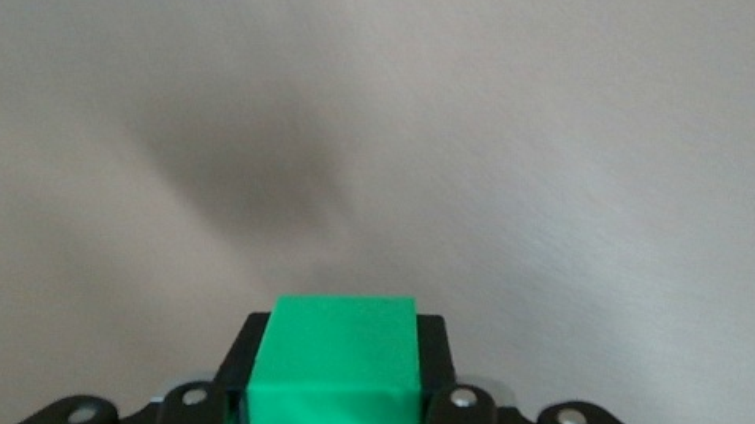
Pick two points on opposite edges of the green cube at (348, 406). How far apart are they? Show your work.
Real size ≈ 3.3 cm
Opposite edges: (247, 406), (423, 406)
Size in pixels = 423 − 247 = 176 px
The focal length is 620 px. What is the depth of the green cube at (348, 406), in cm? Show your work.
Distance = focal length × real size ÷ size in pixels = 620 × 3.3 ÷ 176 = 11.6 cm
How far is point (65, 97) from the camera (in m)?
0.199
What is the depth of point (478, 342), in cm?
21.8
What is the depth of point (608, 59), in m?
0.199
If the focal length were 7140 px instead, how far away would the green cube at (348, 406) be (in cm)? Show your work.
Distance = focal length × real size ÷ size in pixels = 7140 × 3.3 ÷ 176 = 133.9 cm
